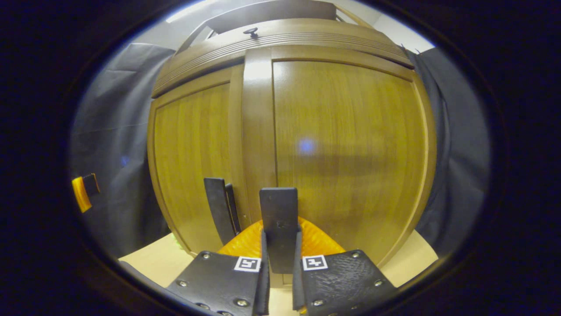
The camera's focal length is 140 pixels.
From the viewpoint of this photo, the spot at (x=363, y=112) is 12.5 centimeters away.
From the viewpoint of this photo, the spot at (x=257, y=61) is 11.4 centimeters away.
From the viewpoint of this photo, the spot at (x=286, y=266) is 9.9 centimeters away.
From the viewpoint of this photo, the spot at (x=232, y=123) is 14.0 centimeters away.
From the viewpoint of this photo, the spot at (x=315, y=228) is 11.1 centimeters away.
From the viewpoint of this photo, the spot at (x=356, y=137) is 13.1 centimeters away.
